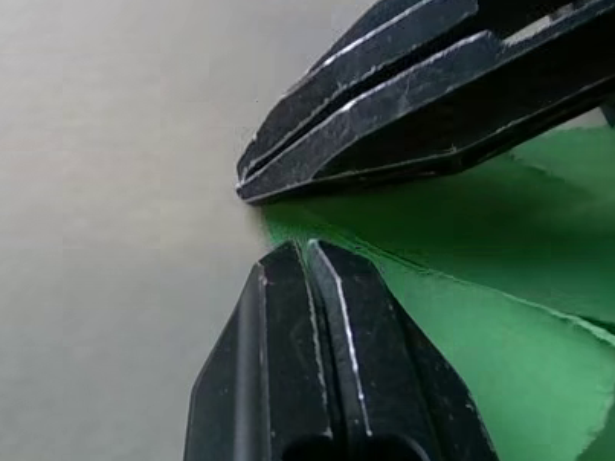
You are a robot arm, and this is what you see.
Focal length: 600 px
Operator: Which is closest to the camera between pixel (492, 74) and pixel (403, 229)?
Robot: pixel (492, 74)
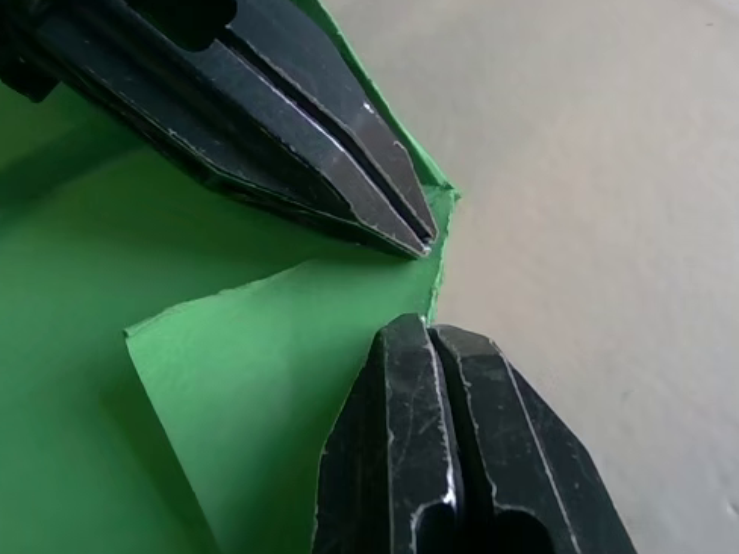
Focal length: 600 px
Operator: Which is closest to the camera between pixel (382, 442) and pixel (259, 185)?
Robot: pixel (382, 442)
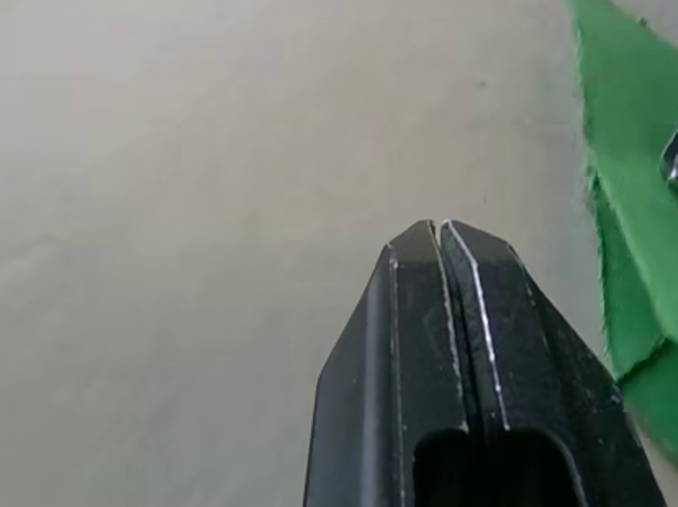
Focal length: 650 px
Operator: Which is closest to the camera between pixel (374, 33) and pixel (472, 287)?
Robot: pixel (472, 287)
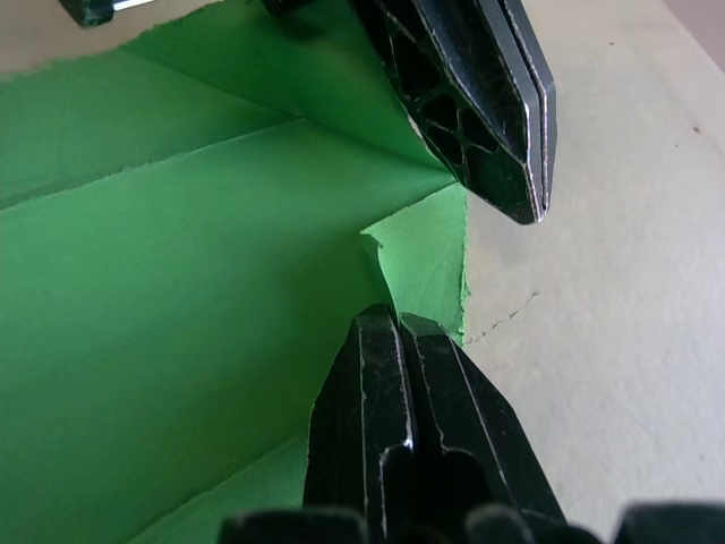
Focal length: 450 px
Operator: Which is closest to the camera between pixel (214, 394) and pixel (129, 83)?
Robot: pixel (214, 394)
